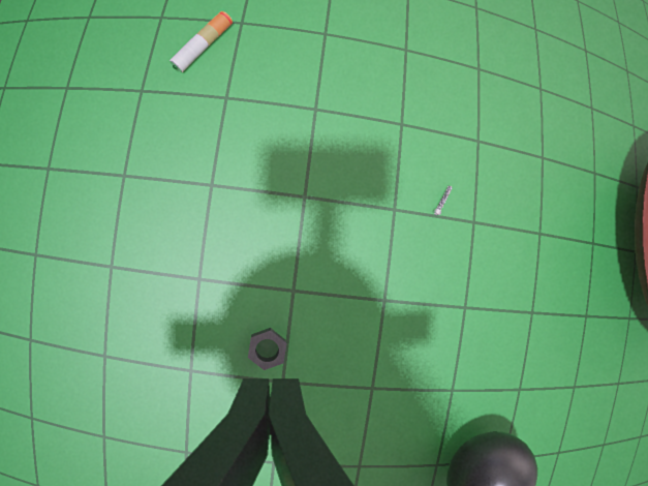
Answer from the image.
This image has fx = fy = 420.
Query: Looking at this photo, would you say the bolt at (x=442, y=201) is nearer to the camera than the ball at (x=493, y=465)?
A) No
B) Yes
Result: A)
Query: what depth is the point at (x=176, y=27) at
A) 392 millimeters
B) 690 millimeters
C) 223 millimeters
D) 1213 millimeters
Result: C)
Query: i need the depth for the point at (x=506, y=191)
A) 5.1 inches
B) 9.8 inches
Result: B)
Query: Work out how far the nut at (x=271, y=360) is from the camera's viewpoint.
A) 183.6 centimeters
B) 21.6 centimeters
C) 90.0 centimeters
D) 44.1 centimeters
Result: B)
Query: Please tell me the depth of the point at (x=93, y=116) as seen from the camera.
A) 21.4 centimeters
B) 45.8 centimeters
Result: A)
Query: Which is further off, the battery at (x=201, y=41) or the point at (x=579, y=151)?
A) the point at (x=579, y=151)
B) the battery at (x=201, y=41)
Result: A)
